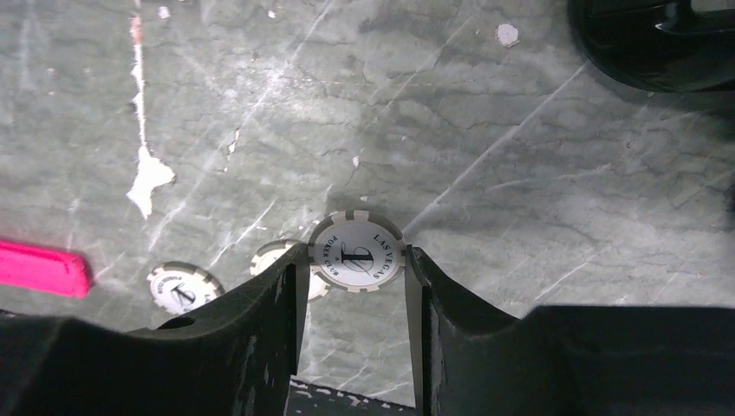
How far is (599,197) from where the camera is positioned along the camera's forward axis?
151 millimetres

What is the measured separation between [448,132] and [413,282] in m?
0.056

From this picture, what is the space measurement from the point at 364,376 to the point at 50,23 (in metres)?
0.224

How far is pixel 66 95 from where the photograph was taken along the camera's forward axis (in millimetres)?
141

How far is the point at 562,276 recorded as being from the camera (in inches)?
6.95

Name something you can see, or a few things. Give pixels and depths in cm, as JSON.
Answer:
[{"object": "grey marbled tabletop", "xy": [485, 156], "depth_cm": 14.4}]

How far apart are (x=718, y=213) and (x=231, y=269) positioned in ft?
0.710

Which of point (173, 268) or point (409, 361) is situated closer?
point (173, 268)

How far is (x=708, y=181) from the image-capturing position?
14.4cm

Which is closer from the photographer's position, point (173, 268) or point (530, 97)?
point (530, 97)

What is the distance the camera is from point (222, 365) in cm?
6.6

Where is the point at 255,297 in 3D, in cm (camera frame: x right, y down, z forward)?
(-2.9, 2.2, 9.2)

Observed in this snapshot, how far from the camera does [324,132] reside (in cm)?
14.3

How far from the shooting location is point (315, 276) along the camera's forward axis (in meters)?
0.185

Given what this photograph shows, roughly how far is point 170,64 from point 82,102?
0.137 feet

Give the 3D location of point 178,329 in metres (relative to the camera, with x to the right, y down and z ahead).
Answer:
(-0.035, 0.022, 0.067)

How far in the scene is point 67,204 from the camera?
170mm

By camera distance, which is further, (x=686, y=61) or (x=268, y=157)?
(x=268, y=157)
